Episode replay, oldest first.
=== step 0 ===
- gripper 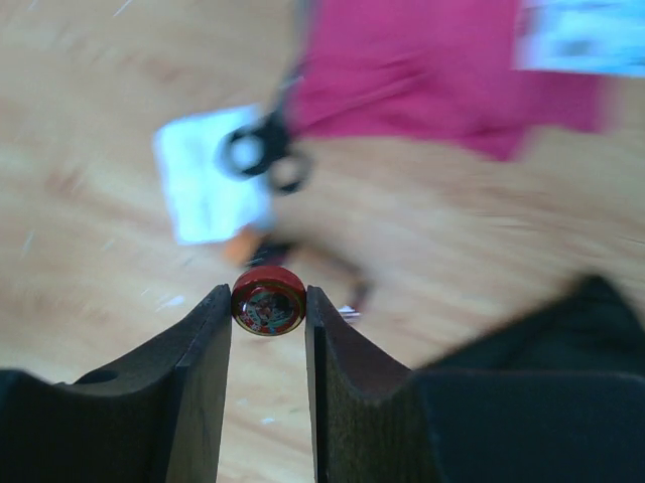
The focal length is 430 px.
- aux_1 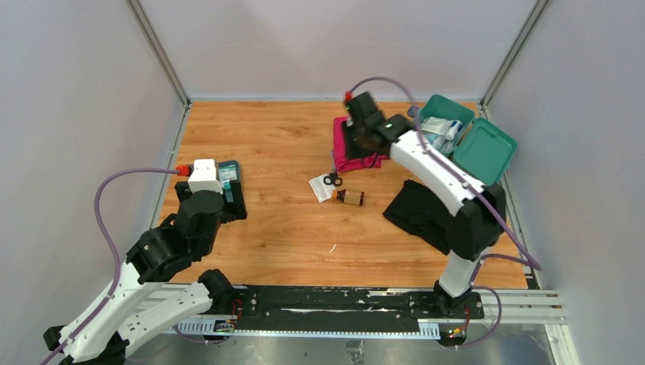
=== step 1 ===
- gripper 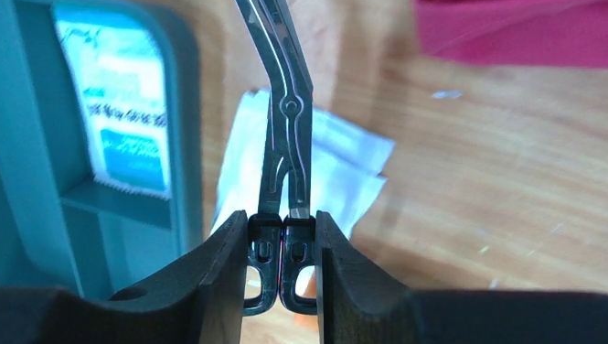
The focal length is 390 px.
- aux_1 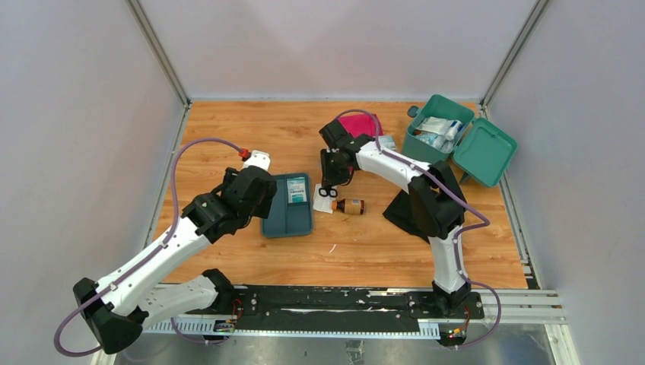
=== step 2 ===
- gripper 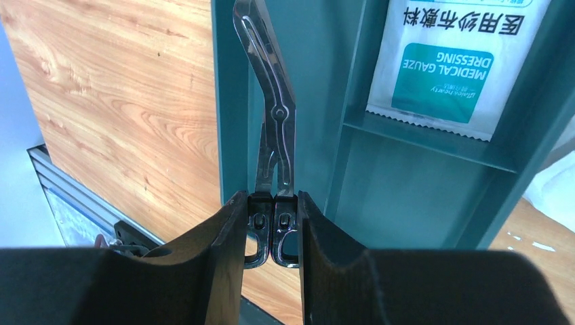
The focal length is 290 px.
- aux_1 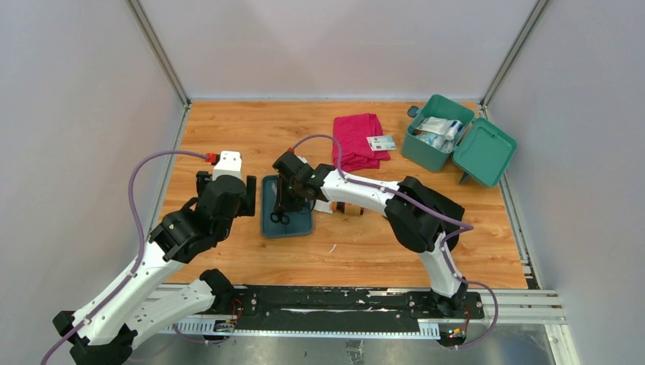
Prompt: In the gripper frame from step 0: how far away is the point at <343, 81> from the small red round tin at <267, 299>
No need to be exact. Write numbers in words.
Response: seventeen centimetres

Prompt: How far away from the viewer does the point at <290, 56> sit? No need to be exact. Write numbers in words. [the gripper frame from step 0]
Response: thirty centimetres

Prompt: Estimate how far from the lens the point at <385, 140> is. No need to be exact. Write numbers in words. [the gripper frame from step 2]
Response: sixteen centimetres

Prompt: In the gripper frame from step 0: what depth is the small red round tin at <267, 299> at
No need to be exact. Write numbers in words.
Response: fourteen centimetres

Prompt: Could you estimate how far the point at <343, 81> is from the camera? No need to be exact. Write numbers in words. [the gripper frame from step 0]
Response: twenty-six centimetres

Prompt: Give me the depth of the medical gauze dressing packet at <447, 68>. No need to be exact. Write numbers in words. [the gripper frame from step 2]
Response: thirteen centimetres

